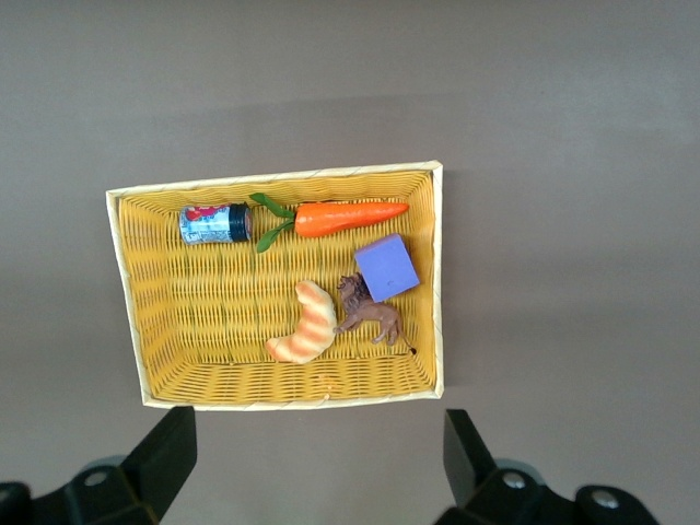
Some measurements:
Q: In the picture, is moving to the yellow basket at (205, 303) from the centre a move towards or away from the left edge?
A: Towards.
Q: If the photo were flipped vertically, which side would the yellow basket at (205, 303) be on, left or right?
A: Left.
